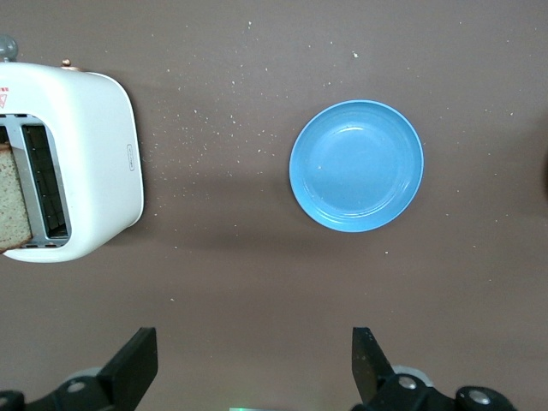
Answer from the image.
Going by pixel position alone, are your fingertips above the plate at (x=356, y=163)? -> No.
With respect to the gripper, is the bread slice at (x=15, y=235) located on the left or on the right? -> Left.
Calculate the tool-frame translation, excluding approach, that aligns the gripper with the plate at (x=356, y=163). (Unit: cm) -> Right: 13 centimeters / up: 10 centimeters.
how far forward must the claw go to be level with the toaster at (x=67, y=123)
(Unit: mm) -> Approx. 193 millimeters.
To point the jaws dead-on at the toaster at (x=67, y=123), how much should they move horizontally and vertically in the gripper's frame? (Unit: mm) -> Left: 210 millimeters / up: 135 millimeters.
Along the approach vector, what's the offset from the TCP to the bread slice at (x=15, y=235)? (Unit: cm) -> Approx. 20 centimeters.
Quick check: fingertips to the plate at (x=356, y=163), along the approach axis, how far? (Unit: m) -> Approx. 0.35 meters.
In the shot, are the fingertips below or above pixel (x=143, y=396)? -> Above.
